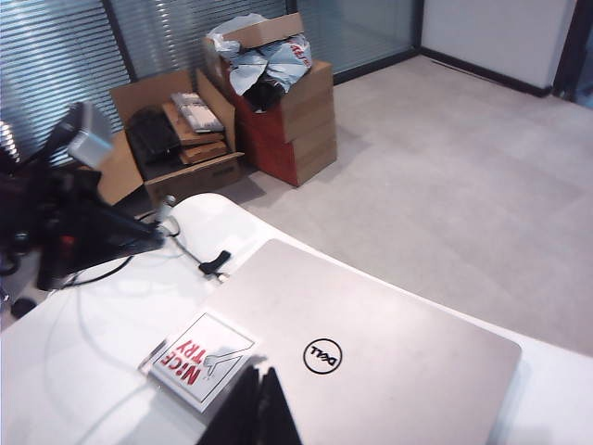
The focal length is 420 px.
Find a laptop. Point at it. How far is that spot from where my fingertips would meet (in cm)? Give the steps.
Where the fingertips would meet: at (262, 385), depth ≈ 9.6 cm
Laptop: at (375, 365), depth ≈ 41.5 cm
Ahead = object depth - fingertip depth = 41.5 - 9.6 = 31.9 cm
Right of the fingertips ≈ 8.1 cm
Down from the fingertips ≈ 10.5 cm
Distance = √(ahead² + right² + down²) = √(31.9² + 8.1² + 10.5²) = 34.5 cm
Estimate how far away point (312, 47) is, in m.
2.466
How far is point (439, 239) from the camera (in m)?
1.517
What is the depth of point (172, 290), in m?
0.545
